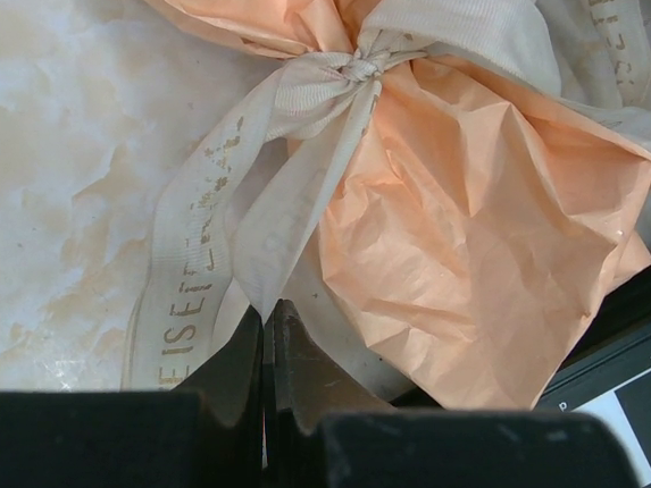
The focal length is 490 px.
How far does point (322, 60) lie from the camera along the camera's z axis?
5.43 inches

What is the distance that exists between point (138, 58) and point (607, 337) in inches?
7.75

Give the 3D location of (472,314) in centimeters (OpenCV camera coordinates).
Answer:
(4.4, 2.2, 15.6)

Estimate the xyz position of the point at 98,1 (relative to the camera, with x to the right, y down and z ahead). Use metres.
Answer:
(-0.086, -0.092, 0.177)

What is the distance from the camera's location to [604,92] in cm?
18.4

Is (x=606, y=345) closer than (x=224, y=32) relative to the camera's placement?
No

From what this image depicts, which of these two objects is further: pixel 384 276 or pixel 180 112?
pixel 180 112

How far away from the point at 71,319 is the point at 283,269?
10.1 centimetres

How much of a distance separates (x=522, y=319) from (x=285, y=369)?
92 millimetres

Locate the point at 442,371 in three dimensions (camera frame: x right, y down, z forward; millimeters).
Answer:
(35, 39, 155)

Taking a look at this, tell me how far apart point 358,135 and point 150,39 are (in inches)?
3.80

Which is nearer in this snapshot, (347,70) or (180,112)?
(347,70)

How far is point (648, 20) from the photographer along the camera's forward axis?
211 millimetres

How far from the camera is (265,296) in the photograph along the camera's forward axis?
13.2 cm

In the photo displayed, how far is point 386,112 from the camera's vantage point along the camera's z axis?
0.153 m

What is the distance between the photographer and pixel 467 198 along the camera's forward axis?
0.153m

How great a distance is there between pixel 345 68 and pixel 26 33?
12.6cm

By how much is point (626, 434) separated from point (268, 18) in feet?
0.584

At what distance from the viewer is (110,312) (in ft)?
0.599

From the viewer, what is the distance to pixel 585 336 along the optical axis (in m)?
0.182

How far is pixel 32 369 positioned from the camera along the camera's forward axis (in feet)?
0.586
